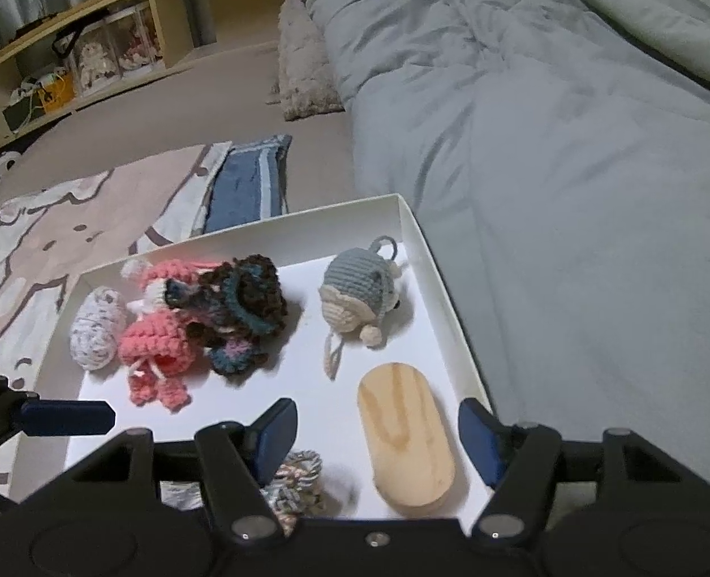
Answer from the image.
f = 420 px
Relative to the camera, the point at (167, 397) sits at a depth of 10.8 inches.
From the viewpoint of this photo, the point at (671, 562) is 1.4 inches away.
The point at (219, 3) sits 41.0 inches from the camera.
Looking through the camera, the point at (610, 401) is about 5.4 inches away.
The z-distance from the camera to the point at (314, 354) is 11.8 inches.
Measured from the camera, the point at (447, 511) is 7.9 inches away.
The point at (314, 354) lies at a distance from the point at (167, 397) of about 4.5 inches.
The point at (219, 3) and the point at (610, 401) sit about 55.1 inches from each other.
